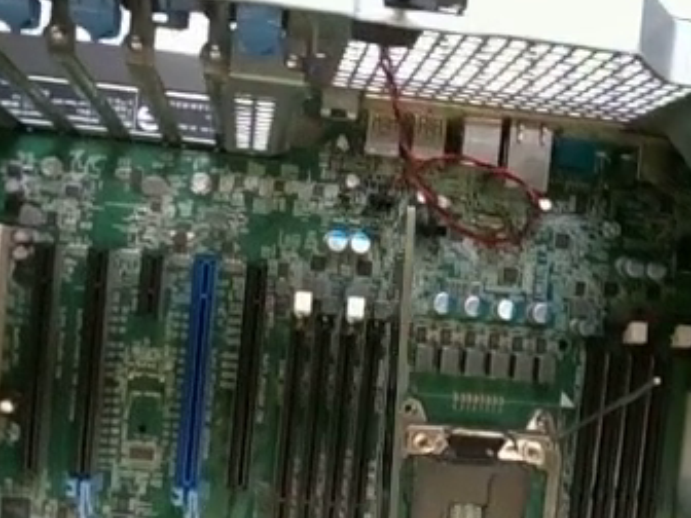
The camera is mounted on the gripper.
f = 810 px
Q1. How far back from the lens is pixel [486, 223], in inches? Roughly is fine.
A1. 13

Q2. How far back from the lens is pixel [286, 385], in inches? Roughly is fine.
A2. 13

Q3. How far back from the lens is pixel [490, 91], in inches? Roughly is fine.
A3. 10

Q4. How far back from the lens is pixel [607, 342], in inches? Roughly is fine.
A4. 13

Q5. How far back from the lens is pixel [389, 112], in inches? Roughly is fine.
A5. 13

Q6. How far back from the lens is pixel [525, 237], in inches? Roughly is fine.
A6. 13

